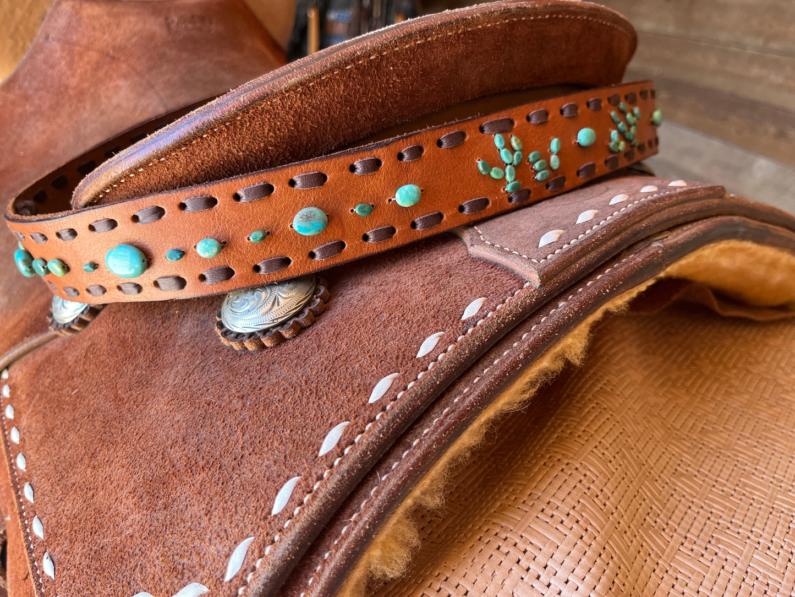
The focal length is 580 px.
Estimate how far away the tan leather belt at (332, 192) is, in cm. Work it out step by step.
Edges: (4, 213), (657, 147)
Real size ≈ 24.9 cm
Size in the image = √((657 − 4)² + (213 − 147)²) = 656 px
Distance from the camera = focal length × real size / size in the image = 580 × 24.9 / 656 = 22.0 cm
